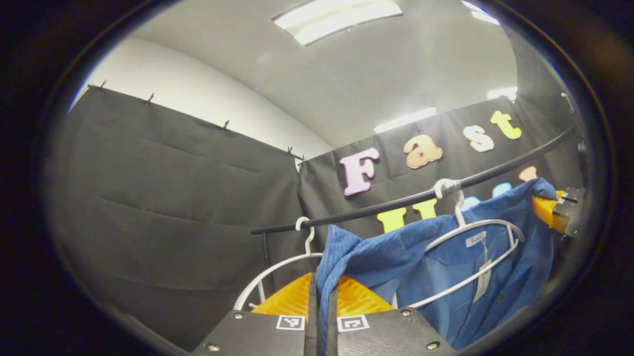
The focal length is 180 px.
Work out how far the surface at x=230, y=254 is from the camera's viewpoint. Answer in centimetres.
73.3cm
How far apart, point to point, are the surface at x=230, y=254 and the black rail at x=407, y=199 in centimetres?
83.3cm
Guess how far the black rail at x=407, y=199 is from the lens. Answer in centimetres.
28.1cm
